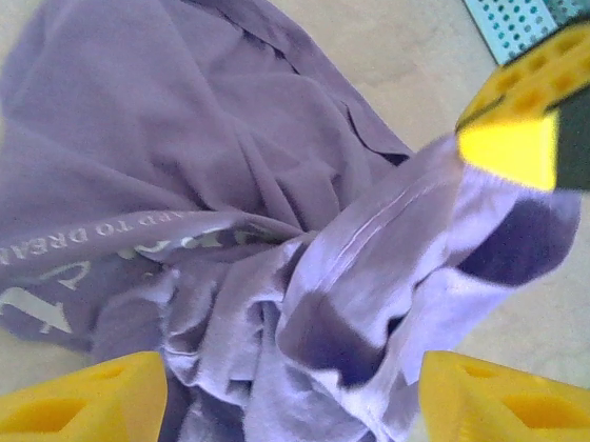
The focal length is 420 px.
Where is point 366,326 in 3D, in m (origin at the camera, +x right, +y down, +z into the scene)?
(0.031, 0.046, 0.179)

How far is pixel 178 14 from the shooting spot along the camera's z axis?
0.319 metres

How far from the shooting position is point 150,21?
277 mm

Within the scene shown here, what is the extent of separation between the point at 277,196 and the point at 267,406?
0.394 feet

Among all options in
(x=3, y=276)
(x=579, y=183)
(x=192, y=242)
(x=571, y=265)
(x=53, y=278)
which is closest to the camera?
(x=579, y=183)

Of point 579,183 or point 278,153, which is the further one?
point 278,153

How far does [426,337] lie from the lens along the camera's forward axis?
0.201m

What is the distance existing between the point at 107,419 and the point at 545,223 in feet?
0.615

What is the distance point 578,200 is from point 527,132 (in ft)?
0.150

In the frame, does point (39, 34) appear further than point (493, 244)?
Yes

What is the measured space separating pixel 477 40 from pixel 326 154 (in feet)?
1.293

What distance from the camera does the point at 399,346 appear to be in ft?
0.607

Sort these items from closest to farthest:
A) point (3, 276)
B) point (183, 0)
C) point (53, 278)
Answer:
point (3, 276) < point (53, 278) < point (183, 0)

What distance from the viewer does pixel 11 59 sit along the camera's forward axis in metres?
0.259

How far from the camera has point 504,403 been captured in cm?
6.9

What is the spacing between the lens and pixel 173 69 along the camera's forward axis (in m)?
0.268

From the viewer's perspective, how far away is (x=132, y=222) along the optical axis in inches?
8.22

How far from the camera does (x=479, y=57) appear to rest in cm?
55.5

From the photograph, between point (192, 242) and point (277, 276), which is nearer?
point (277, 276)

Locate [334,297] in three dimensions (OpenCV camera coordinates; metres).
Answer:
(0.017, 0.033, 0.182)

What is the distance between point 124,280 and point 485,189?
0.640 ft

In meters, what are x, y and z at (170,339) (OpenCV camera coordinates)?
(-0.067, 0.063, 0.219)

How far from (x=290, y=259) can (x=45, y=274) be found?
0.389 ft
